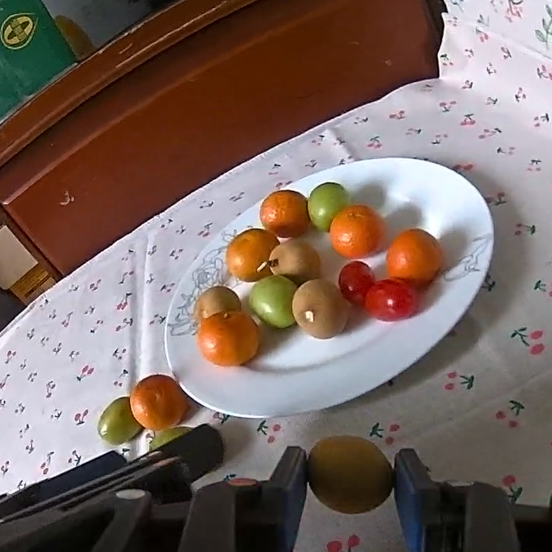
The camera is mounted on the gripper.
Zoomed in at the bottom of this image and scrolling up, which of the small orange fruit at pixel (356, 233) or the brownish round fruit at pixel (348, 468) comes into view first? the brownish round fruit
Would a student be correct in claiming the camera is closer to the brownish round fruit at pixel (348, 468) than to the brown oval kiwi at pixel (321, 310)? yes
